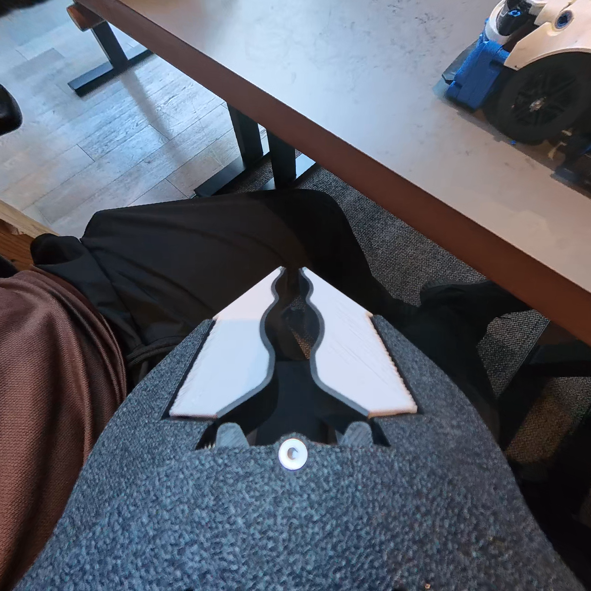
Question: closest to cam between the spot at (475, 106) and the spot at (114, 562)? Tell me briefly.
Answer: The spot at (114, 562), by the look of it.

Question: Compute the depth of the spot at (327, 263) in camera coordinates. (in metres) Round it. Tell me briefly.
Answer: 0.30m from the camera.

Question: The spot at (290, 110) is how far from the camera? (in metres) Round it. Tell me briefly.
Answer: About 0.18m.

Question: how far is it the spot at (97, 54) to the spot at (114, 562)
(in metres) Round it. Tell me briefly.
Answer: 2.20m

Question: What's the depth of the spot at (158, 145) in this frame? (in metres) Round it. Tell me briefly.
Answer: I'd estimate 1.12m.

